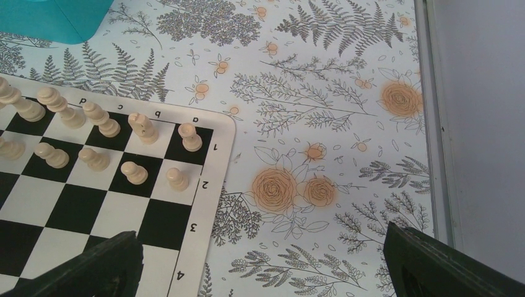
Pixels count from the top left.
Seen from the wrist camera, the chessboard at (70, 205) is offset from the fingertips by 16.6 centimetres to the left.
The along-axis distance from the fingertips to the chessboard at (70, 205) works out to 10.3 centimetres.
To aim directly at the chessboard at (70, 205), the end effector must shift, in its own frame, down.
